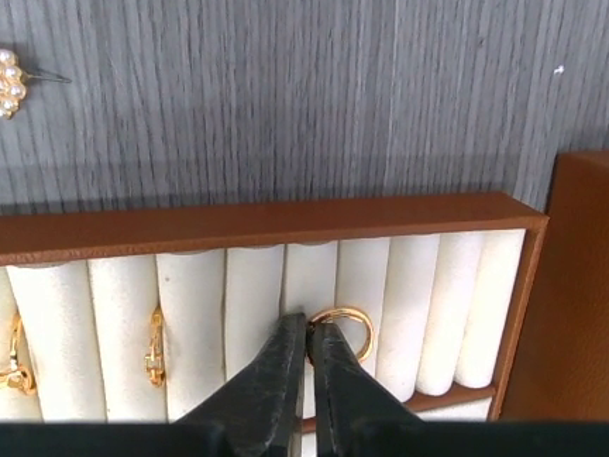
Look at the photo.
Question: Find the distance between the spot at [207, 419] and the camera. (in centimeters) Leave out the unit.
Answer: 7.8

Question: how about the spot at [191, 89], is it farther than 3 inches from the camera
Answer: Yes

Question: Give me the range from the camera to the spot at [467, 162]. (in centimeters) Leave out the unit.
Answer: 16.5

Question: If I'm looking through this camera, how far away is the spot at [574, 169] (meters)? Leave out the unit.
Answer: 0.167

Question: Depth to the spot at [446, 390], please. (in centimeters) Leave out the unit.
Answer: 16.8

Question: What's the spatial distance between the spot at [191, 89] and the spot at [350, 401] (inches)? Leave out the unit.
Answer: 3.3

